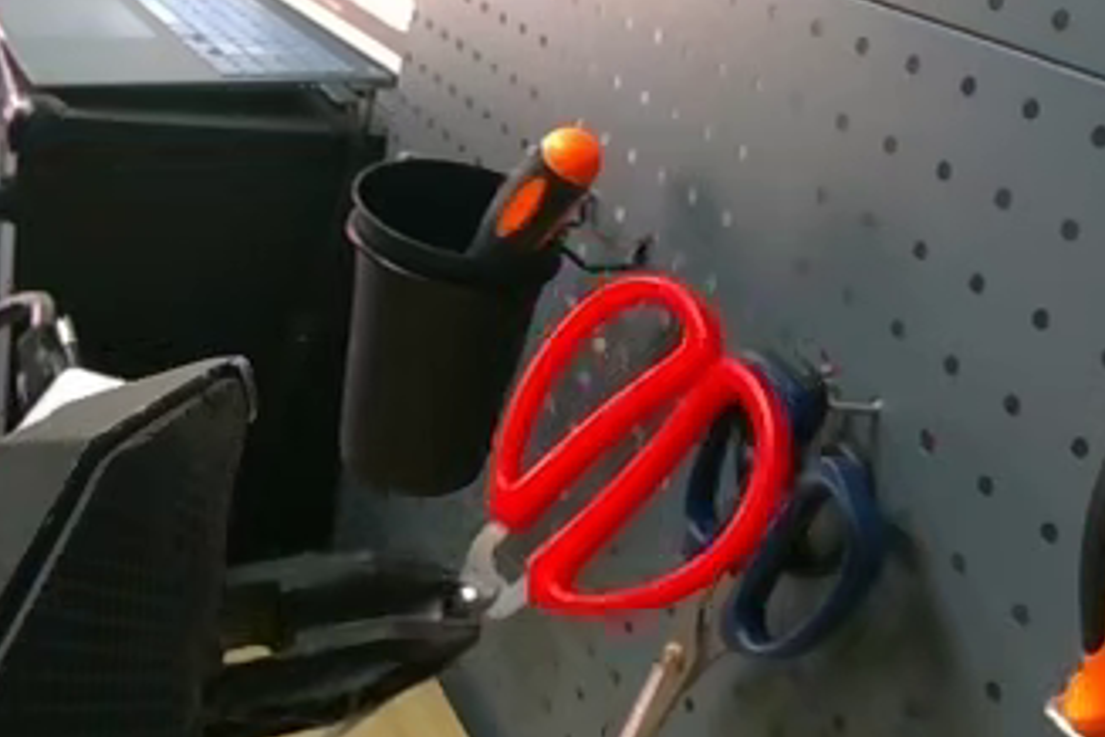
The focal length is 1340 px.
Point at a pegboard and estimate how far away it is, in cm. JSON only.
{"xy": [930, 184], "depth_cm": 36.5}
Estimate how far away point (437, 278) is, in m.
0.468
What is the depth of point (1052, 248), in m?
0.327
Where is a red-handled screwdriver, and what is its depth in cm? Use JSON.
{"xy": [542, 197], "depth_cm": 44.6}
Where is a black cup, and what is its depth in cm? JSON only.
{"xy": [437, 319], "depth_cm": 47.9}
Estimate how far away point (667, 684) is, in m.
0.417
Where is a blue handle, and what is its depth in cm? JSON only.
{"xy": [843, 485], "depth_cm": 34.1}
